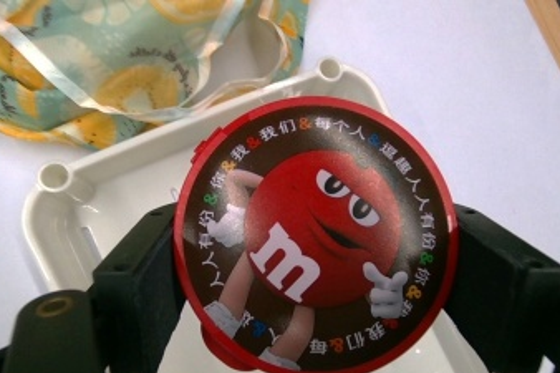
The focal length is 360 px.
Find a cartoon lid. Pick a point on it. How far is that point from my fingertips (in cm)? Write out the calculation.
Where the fingertips would meet: at (304, 219), depth ~ 11.2 cm
Cartoon lid: at (317, 224), depth ~ 8.1 cm
Forward = object depth - fingertip depth = 8.1 - 11.2 = -3.1 cm
Right of the fingertips ~ 0.0 cm
Down from the fingertips ~ -0.1 cm
Distance = sqrt(forward**2 + right**2 + down**2) = sqrt((-3.1)**2 + 0.0**2 + (-0.1)**2) = 3.1 cm
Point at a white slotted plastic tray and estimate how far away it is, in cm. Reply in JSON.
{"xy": [91, 196], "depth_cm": 21.2}
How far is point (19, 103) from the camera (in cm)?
18.4
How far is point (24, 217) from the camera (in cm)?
17.2
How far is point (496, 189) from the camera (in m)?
0.278
